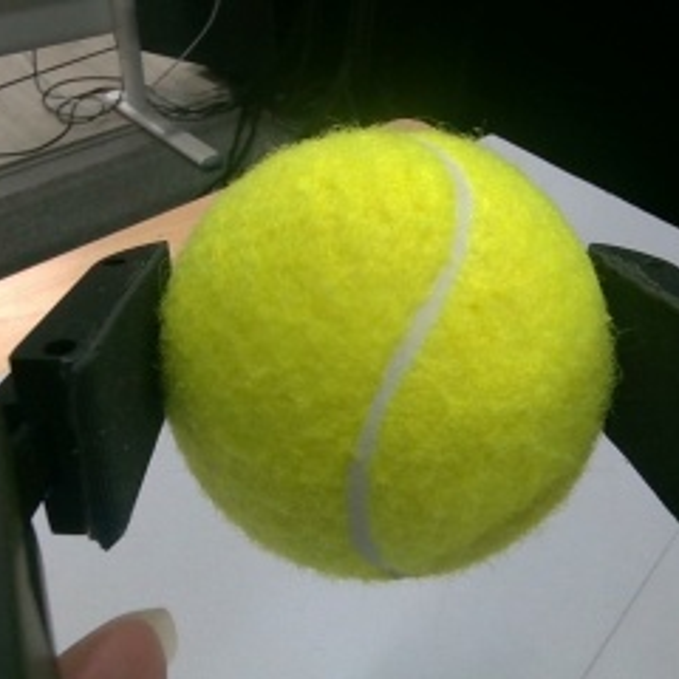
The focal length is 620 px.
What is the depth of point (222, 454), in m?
0.089
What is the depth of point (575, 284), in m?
0.089
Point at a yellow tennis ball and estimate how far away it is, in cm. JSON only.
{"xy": [389, 332], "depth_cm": 7.8}
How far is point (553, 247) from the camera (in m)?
0.088
